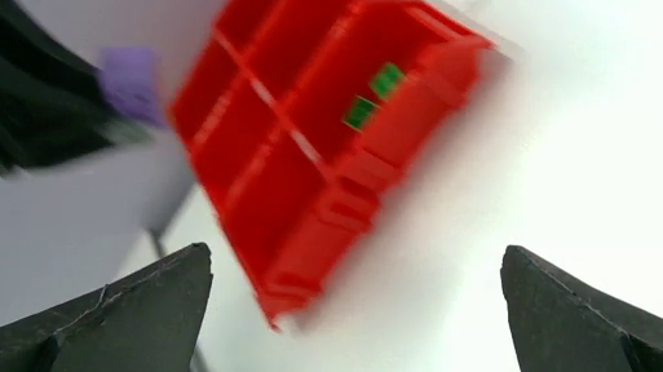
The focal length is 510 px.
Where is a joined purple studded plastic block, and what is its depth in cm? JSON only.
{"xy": [127, 75], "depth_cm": 34.2}
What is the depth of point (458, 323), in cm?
41.8
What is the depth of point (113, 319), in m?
0.095
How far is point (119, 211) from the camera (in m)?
0.772
